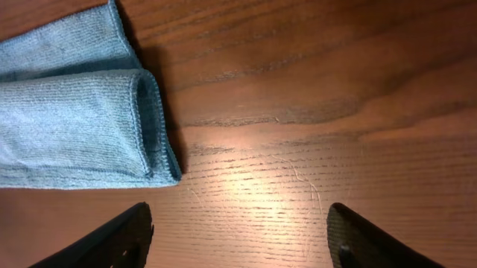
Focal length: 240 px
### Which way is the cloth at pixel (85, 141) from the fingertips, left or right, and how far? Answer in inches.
Left: 4.4 inches.

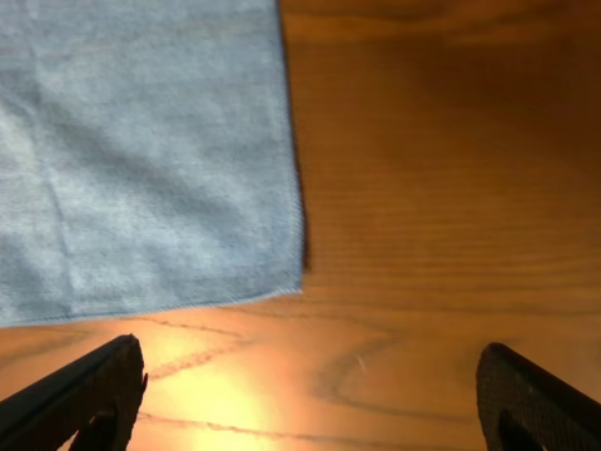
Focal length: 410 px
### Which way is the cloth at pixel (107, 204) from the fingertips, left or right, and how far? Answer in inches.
Left: 5.0 inches.

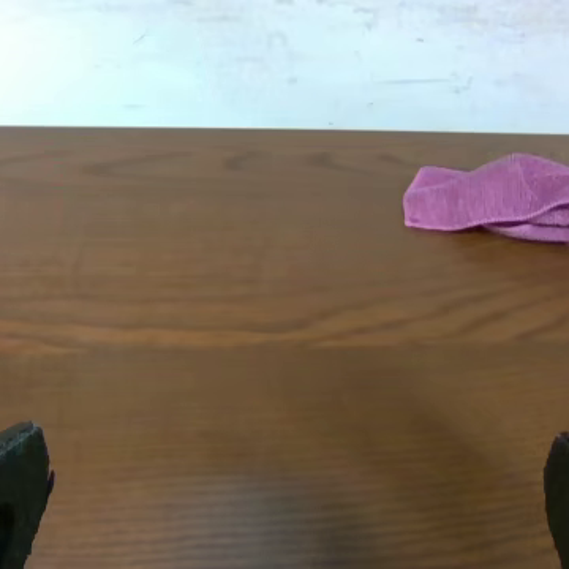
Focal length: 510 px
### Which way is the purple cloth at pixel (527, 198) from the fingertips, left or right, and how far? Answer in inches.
Right: 7.6 inches.

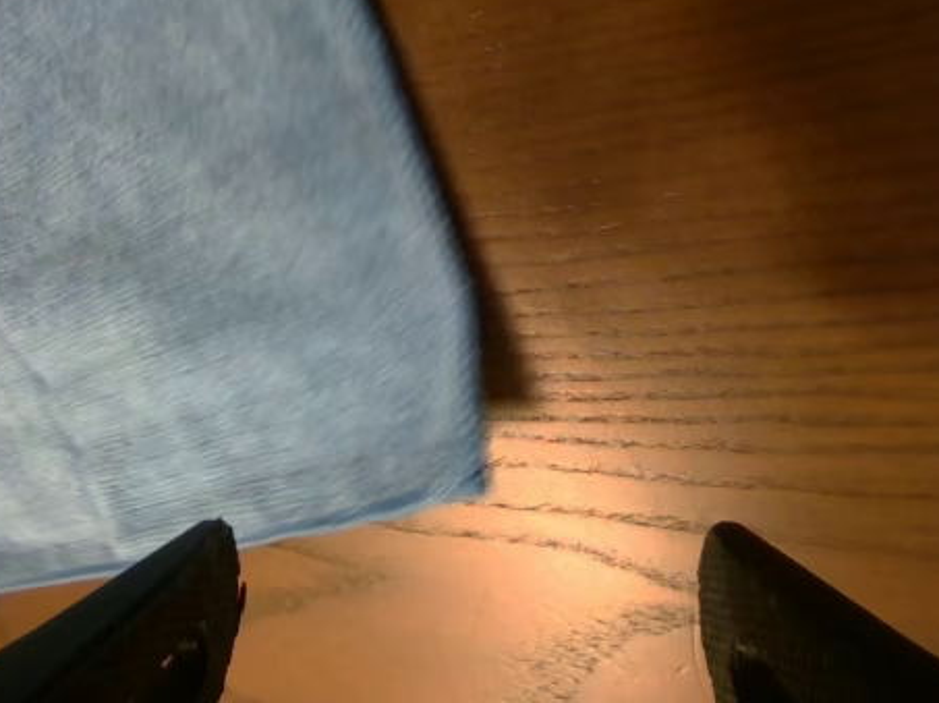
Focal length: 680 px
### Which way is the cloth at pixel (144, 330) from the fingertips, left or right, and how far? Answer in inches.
Left: 3.6 inches.

